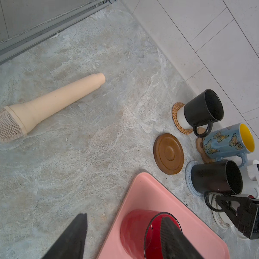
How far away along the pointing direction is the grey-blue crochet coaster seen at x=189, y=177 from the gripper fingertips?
Roughly 27.4 centimeters.
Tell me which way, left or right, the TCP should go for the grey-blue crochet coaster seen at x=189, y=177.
Right.
